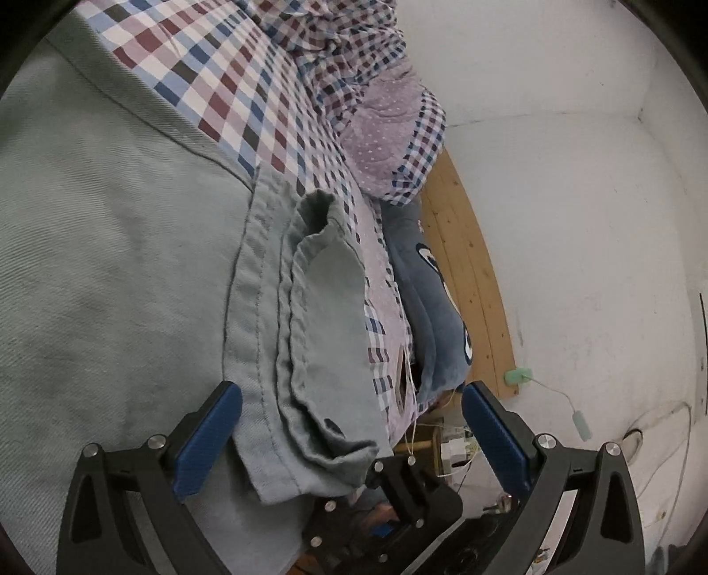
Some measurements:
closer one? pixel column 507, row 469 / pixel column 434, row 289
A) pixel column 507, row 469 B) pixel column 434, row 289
A)

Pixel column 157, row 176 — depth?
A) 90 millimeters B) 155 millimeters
A)

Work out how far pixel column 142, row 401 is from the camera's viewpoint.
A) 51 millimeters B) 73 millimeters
B)

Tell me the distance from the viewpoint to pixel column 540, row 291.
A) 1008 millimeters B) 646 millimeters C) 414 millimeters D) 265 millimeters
A)

